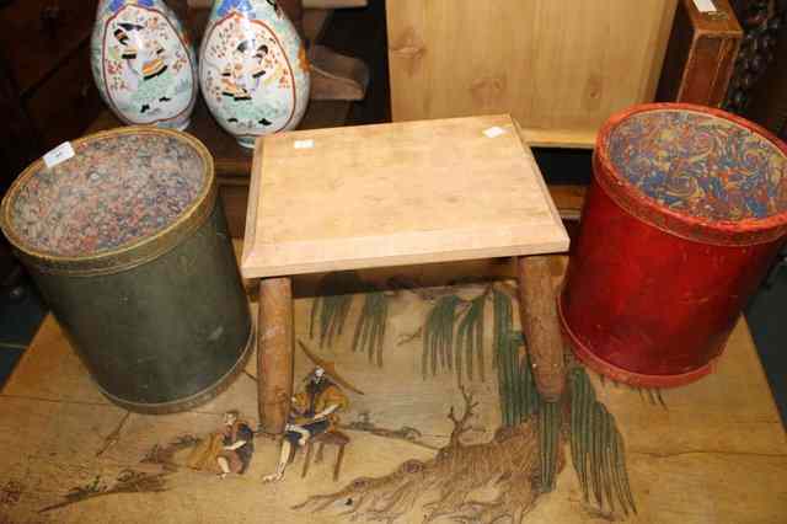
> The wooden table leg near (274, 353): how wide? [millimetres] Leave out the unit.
39
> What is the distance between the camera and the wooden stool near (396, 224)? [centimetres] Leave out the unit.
111.4
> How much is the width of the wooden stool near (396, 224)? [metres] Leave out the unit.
0.349
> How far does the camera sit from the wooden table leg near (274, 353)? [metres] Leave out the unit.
1.169
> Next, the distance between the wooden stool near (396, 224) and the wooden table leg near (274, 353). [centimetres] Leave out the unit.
20.5
